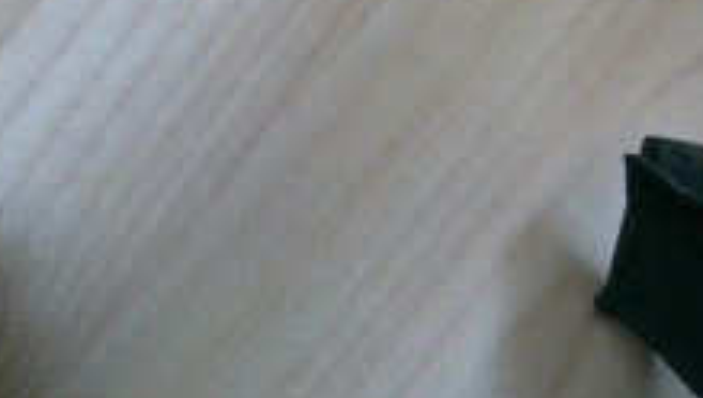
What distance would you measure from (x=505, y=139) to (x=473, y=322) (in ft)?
0.09

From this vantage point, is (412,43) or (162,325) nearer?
(162,325)

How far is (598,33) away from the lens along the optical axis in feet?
0.39

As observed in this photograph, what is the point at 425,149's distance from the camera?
0.11 m

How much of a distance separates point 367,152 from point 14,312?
0.06 m

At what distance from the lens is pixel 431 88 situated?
11.1cm

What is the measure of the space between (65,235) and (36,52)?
0.03 m

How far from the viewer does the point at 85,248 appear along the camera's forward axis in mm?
93

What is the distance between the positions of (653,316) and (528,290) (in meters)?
0.02

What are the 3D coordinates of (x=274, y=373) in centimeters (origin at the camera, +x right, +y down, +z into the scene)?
(-1.0, 2.3, 9.2)

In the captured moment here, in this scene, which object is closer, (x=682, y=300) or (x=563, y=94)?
(x=682, y=300)

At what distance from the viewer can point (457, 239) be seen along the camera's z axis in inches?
4.06

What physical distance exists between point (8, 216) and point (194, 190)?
0.03 m

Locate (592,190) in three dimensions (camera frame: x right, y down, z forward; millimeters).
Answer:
(34, -1, 110)

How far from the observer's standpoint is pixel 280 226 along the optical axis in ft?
0.33

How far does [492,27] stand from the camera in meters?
0.12

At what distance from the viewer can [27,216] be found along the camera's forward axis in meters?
0.09

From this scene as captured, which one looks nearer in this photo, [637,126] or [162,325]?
[162,325]

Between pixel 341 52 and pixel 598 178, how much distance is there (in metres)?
0.04

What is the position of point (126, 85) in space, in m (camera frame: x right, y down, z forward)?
(-0.034, -0.018, 0.103)

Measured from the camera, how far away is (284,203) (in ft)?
0.33
